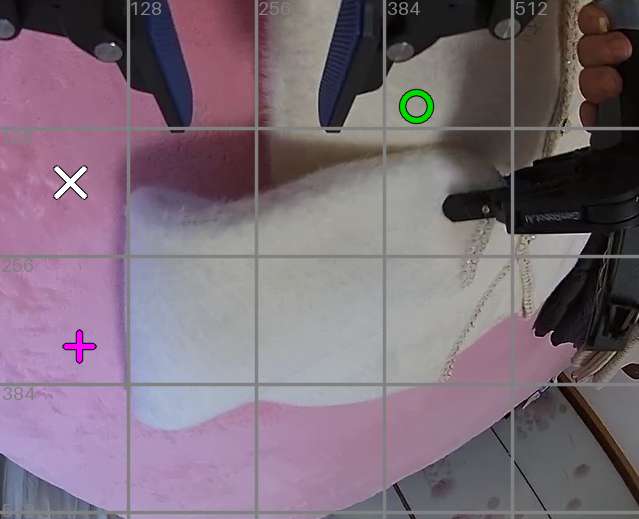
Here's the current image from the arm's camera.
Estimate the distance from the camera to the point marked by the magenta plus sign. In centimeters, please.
20.1 cm
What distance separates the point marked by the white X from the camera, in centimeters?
14.2 cm
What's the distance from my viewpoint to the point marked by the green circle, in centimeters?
19.8 cm
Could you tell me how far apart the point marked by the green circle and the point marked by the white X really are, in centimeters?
19.0 cm
